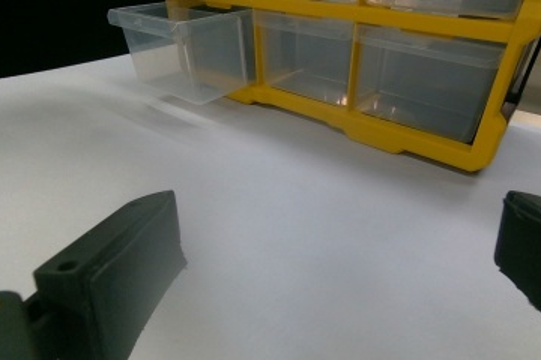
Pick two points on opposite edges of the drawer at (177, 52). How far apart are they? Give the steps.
Physical span ≈ 13.2 cm
Opposite edges: (129, 52), (251, 52)
Span in the image = 251 - 129 = 122 px
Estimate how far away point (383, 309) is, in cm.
17.2
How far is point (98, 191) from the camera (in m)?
0.250
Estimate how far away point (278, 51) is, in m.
0.348
